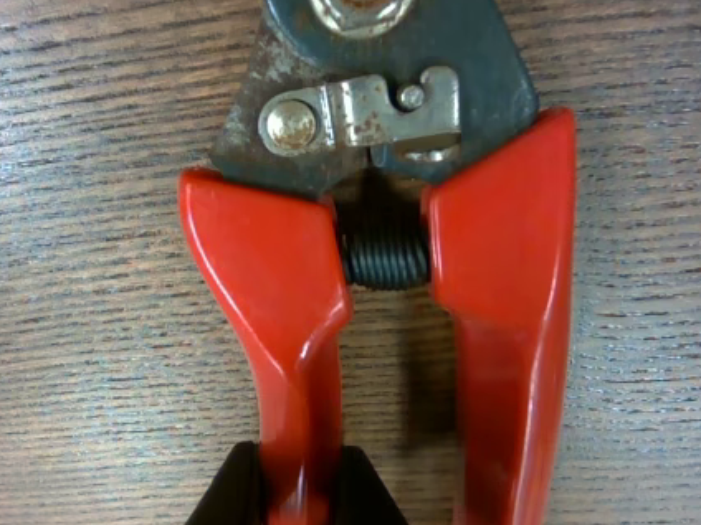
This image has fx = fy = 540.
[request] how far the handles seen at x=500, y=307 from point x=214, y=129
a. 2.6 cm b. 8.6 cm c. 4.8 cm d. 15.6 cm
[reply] c
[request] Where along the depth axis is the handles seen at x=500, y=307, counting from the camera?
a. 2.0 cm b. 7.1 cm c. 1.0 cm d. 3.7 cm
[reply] b
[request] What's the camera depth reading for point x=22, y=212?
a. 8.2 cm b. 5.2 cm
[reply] a
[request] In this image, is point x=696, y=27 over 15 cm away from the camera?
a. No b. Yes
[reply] a
